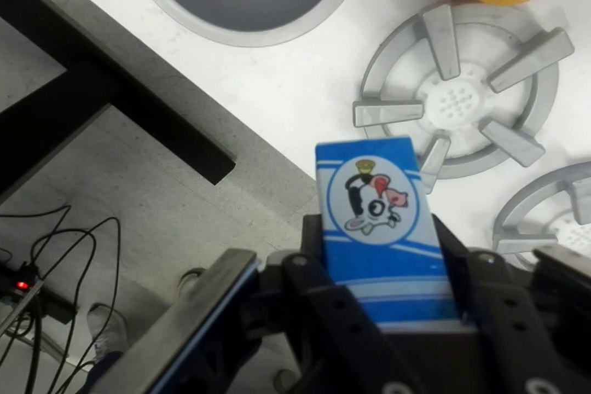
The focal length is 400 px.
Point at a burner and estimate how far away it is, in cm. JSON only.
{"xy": [448, 63], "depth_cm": 25.9}
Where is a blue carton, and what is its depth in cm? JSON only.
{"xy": [385, 227], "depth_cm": 13.9}
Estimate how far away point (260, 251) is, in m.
1.065
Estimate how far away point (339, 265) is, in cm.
13.4
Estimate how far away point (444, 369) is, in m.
0.083
